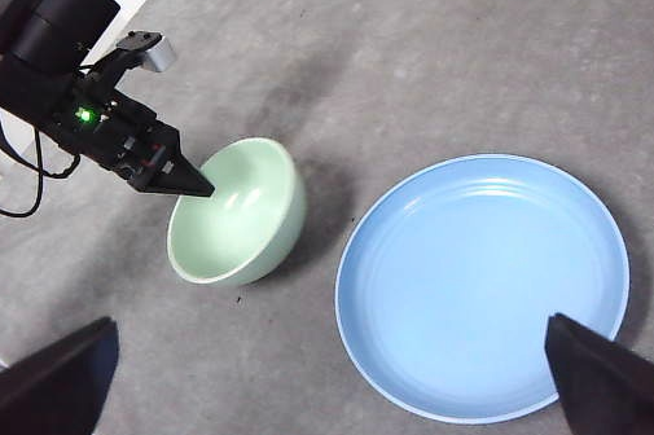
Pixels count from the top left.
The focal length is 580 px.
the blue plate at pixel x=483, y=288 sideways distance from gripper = right by 106 millimetres
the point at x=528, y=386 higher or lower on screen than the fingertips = lower
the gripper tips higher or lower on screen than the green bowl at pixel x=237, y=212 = lower
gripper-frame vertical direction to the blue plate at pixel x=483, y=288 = down
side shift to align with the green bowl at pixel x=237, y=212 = left by 85 millimetres
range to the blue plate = 410 millimetres
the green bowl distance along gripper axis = 384 millimetres
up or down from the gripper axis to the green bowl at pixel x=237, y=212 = down
